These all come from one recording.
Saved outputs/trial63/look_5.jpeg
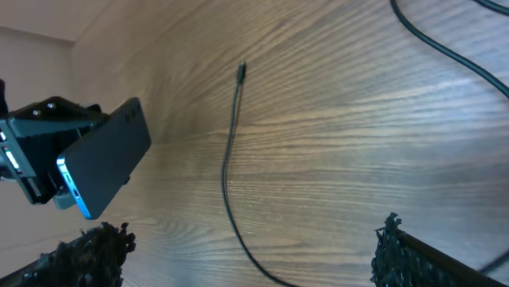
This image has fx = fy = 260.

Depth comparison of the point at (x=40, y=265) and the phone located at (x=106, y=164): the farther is the phone located at (x=106, y=164).
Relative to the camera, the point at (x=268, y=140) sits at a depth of 36.0 centimetres.
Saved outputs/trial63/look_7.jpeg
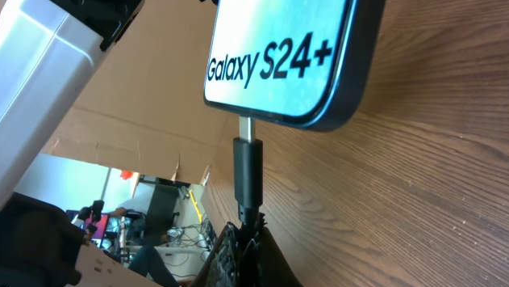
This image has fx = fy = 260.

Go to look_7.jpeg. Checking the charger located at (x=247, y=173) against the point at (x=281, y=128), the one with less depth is the charger located at (x=247, y=173).
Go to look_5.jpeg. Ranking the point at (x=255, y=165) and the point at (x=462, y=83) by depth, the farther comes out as the point at (x=255, y=165).
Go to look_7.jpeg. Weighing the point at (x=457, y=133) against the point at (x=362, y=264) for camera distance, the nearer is the point at (x=457, y=133).
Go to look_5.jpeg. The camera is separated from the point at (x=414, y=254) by 7.4 centimetres.
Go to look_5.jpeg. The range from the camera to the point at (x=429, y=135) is 24.0 centimetres.
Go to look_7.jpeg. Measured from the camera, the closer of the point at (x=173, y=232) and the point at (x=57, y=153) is the point at (x=57, y=153).
